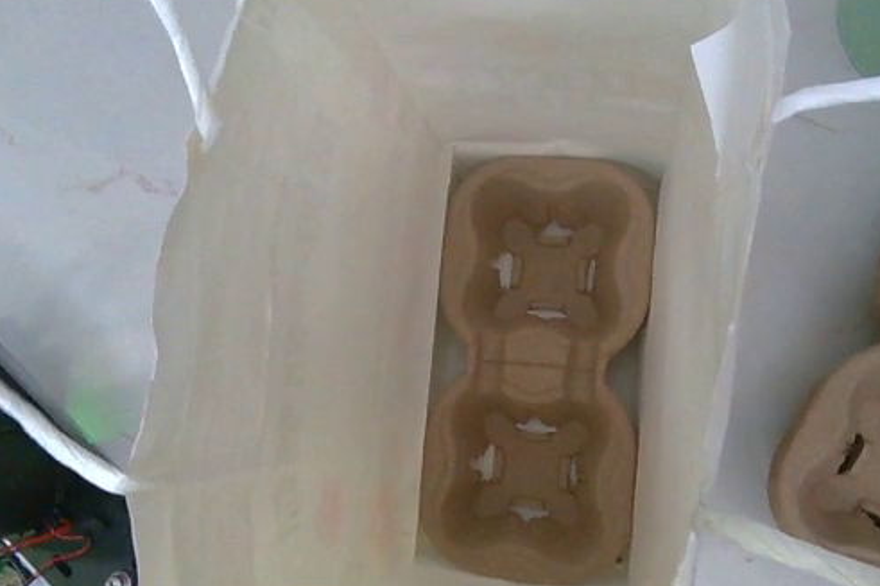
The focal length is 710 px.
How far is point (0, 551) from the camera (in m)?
0.427
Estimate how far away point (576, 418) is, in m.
0.360
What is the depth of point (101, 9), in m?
0.447
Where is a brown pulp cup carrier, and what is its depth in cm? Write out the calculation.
Position in the image: (549, 239)
Opposite edges: (520, 582), (554, 158)
Apparent span = sqrt((554 - 520)^2 + (582 - 158)^2) = 425 px
Physical span: about 20.9 cm
Depth = focal length * physical span / apparent span = 710 * 20.9 / 425 = 34.9 cm
